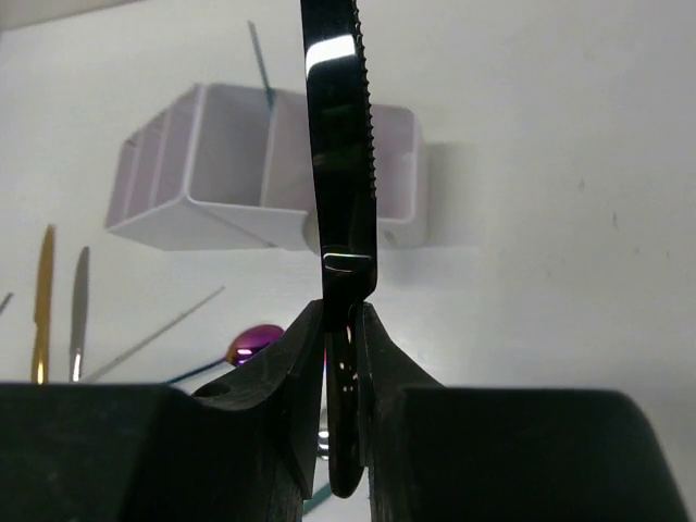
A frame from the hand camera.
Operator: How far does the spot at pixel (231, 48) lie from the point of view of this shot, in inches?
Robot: Close to 19.8 in.
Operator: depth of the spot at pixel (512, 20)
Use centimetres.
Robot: Roughly 39.9 cm from the viewpoint.
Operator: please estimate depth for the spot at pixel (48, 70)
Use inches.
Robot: Its depth is about 23.8 in.
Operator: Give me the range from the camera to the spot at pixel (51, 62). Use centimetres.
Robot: I'd estimate 60.6 cm.
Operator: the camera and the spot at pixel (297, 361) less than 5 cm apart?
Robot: No
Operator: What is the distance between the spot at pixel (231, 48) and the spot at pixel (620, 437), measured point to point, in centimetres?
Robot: Just about 56.6 cm.
